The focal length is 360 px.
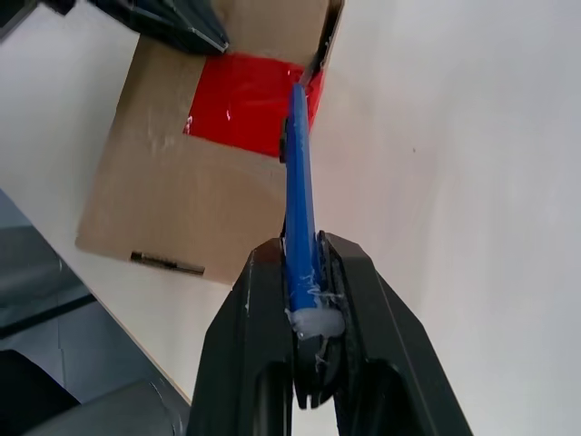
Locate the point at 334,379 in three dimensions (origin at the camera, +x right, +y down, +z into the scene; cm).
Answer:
(0.9, 2.8, 6.3)

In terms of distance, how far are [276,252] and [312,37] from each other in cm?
11.8

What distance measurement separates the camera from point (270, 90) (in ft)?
0.508

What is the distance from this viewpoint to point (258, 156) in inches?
5.92

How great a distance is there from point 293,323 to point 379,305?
0.016 meters

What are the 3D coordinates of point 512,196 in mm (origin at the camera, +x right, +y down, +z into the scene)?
(129, -11, 202)

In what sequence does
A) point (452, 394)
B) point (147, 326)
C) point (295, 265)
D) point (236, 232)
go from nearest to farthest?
point (452, 394) → point (295, 265) → point (236, 232) → point (147, 326)

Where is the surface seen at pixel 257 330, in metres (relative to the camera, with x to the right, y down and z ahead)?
(-0.005, 0.019, 0.060)

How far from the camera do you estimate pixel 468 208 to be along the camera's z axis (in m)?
0.204

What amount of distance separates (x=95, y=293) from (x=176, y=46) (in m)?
0.149

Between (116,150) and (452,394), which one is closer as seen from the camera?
(452,394)

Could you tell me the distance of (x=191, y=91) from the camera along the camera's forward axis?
0.515 feet

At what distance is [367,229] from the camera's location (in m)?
0.207

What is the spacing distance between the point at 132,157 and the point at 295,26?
0.093 meters

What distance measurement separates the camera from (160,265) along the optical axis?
147mm

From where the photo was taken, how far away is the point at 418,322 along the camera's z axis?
6.4 cm

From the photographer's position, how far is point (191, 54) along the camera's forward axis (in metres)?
0.157

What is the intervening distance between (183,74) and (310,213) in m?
0.106

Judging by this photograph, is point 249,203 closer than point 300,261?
No

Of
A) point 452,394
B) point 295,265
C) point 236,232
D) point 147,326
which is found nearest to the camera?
point 452,394

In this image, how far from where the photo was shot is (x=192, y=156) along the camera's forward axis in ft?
0.502

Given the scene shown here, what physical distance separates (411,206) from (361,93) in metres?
0.076

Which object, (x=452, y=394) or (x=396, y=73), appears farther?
(x=396, y=73)
